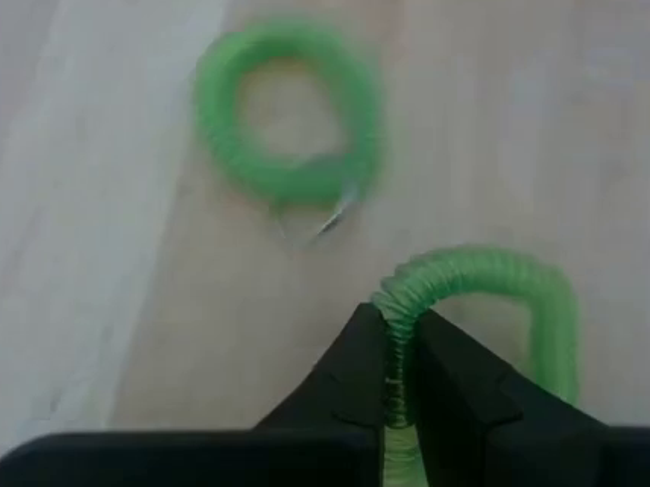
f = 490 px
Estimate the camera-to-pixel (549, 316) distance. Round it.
about 11 centimetres

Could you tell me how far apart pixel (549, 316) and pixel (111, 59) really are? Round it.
about 13 centimetres

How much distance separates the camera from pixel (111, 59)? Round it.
about 13 centimetres

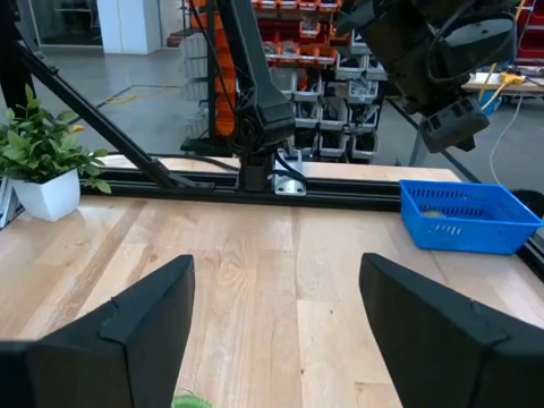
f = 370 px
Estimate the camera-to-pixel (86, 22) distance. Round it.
about 459 centimetres

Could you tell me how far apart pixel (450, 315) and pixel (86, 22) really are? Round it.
about 569 centimetres

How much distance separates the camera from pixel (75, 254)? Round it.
about 46 centimetres

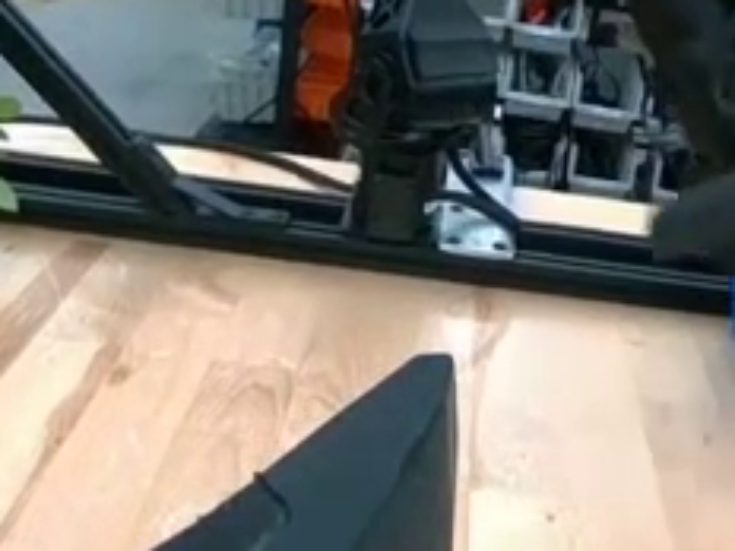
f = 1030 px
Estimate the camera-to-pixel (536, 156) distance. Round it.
about 229 centimetres

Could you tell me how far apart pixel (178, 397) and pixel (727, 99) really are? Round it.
about 30 centimetres

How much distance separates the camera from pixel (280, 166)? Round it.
about 80 centimetres

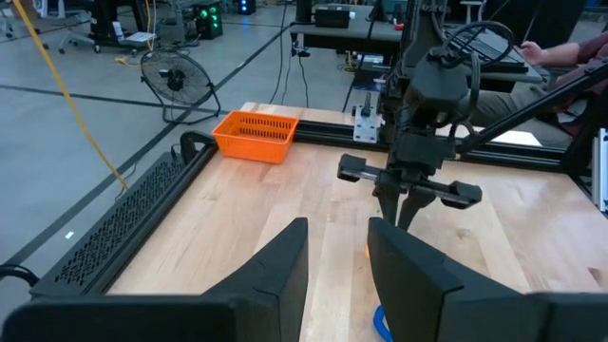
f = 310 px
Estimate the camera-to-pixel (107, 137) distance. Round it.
about 231 centimetres

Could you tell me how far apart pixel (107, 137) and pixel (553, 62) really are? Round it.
about 280 centimetres

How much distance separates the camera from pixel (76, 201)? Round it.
about 172 centimetres

